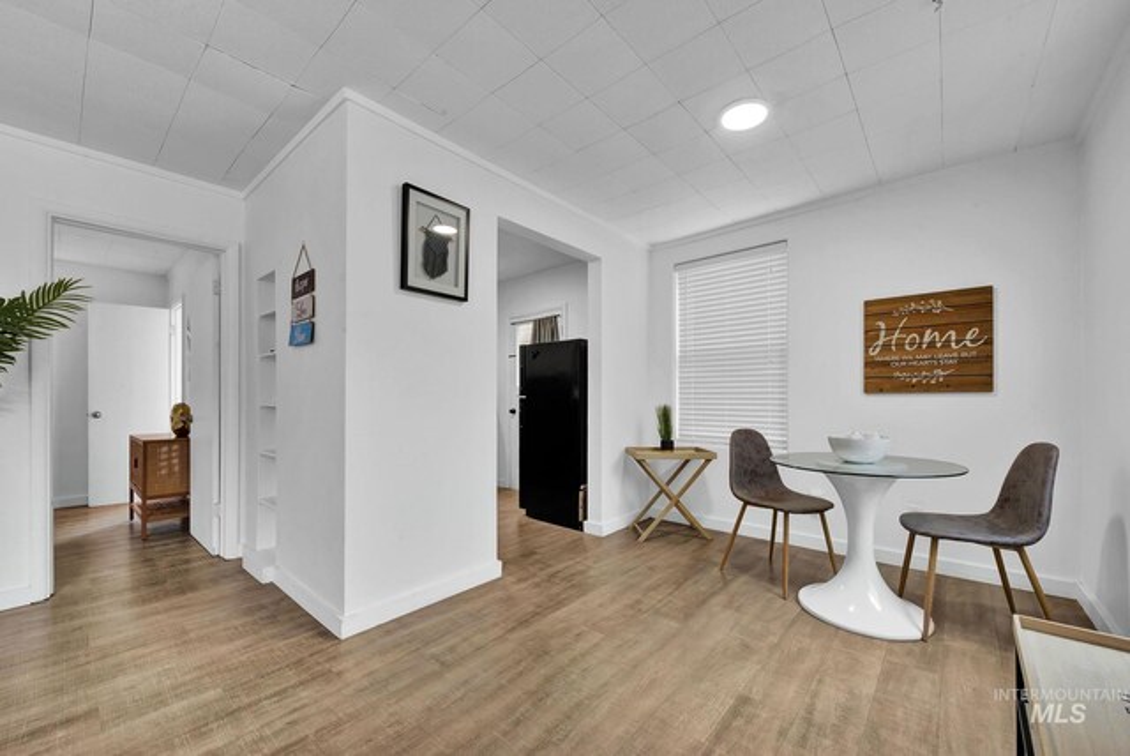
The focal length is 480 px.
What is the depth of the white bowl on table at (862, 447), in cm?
255.9
